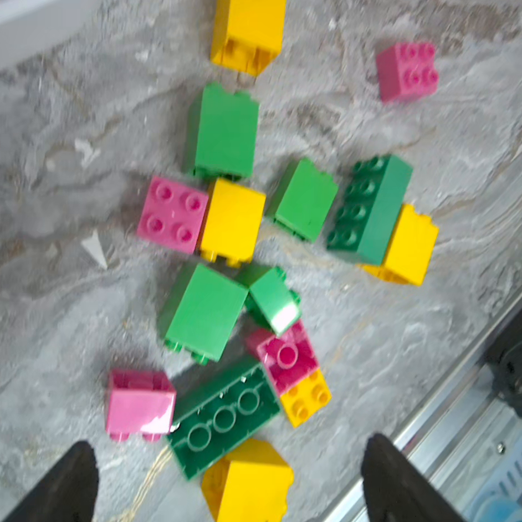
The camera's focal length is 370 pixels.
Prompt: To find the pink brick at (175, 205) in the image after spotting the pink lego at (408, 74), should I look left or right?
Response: left

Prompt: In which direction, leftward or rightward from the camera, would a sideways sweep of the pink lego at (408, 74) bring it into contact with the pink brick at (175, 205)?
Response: leftward

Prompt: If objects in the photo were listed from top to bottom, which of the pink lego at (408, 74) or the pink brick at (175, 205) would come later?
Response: the pink brick

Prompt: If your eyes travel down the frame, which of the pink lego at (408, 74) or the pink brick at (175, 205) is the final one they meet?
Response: the pink brick

